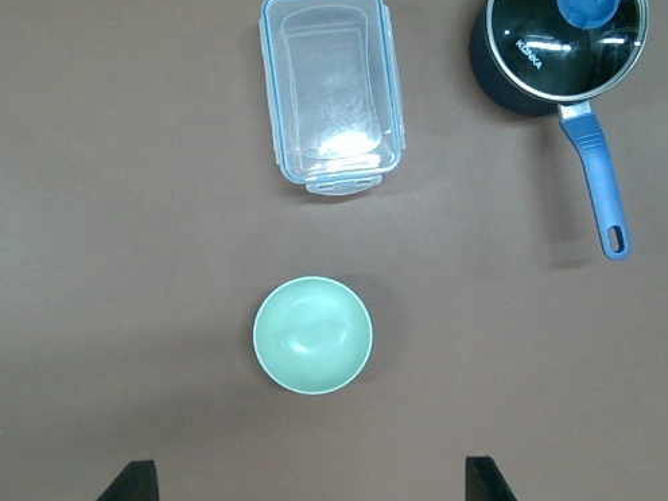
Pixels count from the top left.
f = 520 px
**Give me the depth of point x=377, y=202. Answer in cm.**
Somewhere near 63 cm.

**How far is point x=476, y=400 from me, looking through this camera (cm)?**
Around 63 cm.

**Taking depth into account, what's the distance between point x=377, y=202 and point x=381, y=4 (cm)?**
About 22 cm, straight-line.

